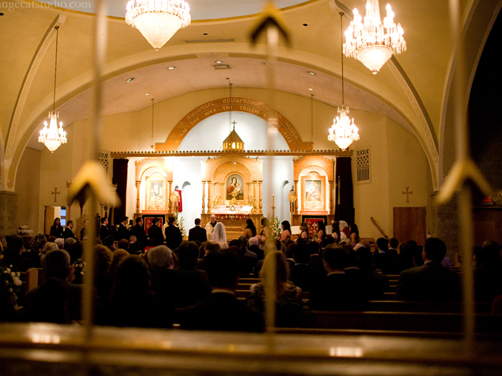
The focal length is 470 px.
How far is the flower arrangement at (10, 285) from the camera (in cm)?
405.5
